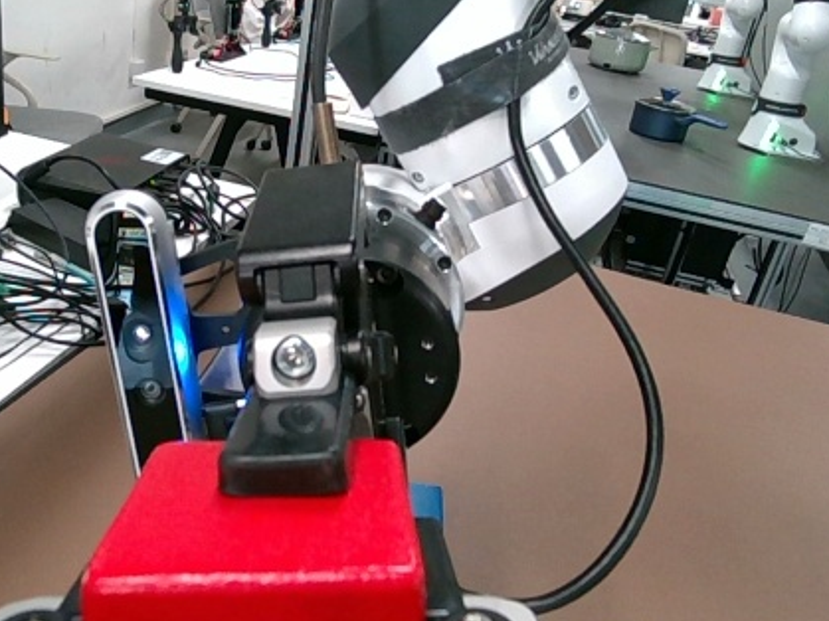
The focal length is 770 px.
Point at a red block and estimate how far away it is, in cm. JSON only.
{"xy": [244, 616], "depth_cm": 10.6}
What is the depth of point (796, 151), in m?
2.340
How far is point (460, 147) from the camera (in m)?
0.368
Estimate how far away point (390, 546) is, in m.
0.113
